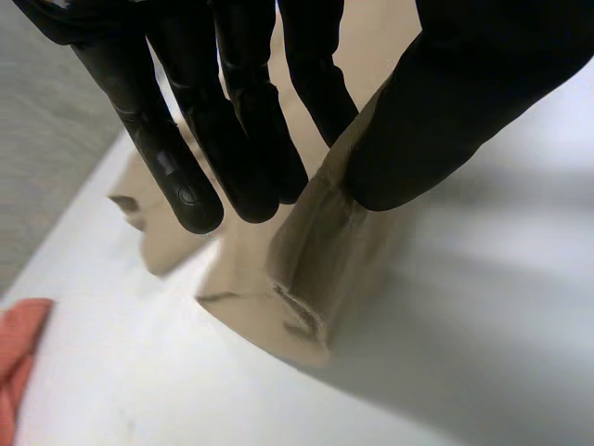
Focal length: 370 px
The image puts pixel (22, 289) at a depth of 65.2 centimetres.
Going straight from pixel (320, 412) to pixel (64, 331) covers 38.1 centimetres.
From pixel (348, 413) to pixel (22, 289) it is 68.6 centimetres.
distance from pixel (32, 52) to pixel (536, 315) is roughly 86.4 centimetres
